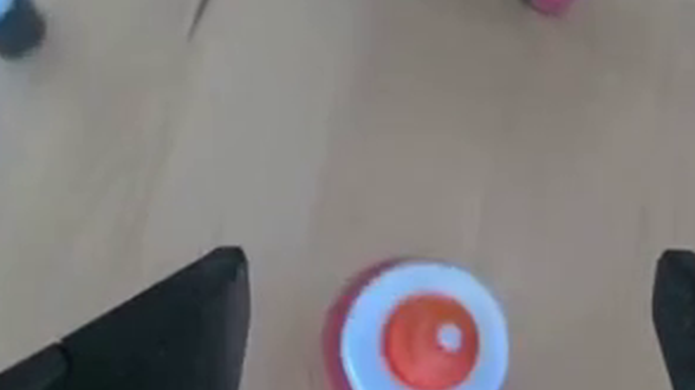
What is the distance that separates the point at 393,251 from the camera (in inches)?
8.84

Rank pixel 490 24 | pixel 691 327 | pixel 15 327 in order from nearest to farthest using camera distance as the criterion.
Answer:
pixel 691 327 → pixel 15 327 → pixel 490 24

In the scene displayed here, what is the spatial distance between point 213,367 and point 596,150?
168 mm

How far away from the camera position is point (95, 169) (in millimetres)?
229

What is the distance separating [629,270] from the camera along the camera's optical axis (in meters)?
0.224

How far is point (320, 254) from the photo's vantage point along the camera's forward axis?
0.735 feet

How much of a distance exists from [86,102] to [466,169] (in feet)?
0.382

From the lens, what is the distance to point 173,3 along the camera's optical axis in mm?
242

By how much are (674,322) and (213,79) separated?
169mm

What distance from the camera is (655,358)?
0.712 ft

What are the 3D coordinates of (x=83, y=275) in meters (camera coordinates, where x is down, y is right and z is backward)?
(0.023, -0.075, -0.221)

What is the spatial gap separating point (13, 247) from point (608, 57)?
0.188m

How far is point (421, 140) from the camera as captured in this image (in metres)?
0.233

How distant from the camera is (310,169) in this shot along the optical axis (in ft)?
0.756

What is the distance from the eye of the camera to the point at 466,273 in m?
0.222

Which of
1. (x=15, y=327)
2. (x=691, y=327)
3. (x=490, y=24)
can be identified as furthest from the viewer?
(x=490, y=24)

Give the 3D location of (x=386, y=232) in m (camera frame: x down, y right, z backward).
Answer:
(0.011, 0.012, -0.226)

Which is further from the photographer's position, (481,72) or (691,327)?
(481,72)

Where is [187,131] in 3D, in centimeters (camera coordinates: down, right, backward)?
(-1.9, -4.8, -23.3)

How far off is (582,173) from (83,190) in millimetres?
149

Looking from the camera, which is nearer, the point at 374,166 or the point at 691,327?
the point at 691,327

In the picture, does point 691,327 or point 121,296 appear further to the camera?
point 121,296

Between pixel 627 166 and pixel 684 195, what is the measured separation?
0.019m
